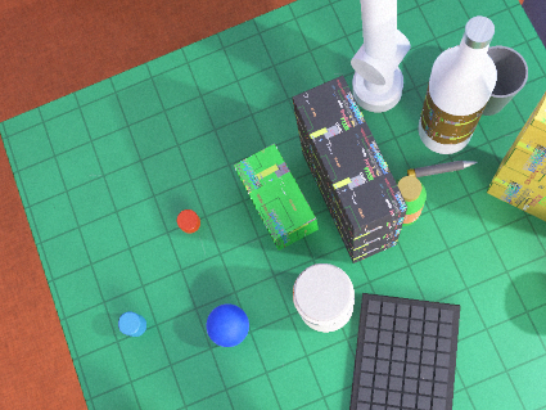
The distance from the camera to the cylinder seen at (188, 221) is 106.4 centimeters.
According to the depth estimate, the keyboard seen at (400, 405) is 98.2 centimeters from the camera.
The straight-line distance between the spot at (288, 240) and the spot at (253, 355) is 16.1 centimeters.
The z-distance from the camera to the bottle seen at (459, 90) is 87.9 centimeters.
